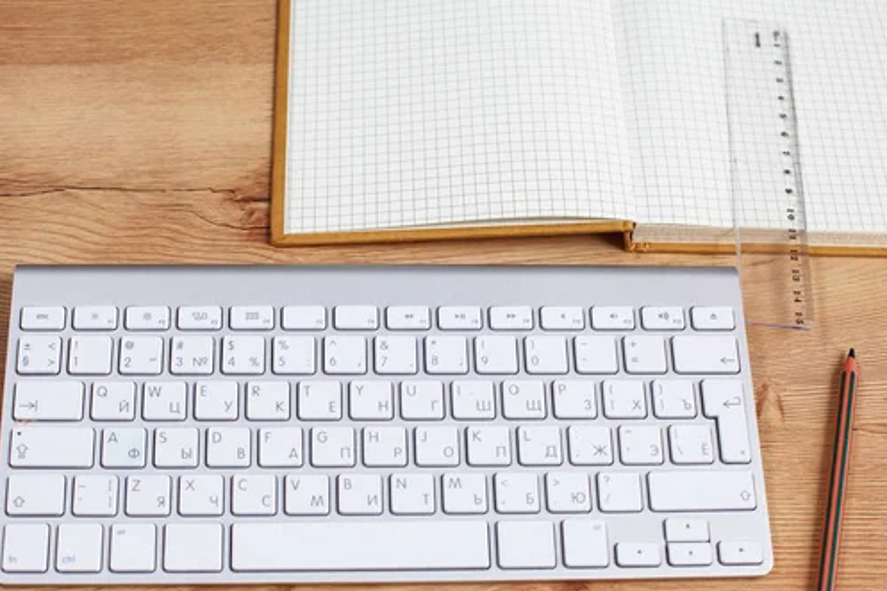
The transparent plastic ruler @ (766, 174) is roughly 2.8 centimetres across.
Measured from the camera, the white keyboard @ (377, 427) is 58.6 centimetres away.
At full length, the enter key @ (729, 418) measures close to 3.2 centimetres.
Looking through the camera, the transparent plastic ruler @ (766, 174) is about 64.4 centimetres away.
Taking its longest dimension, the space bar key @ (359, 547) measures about 9.2 centimetres.
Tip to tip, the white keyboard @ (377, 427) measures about 27.8 centimetres.
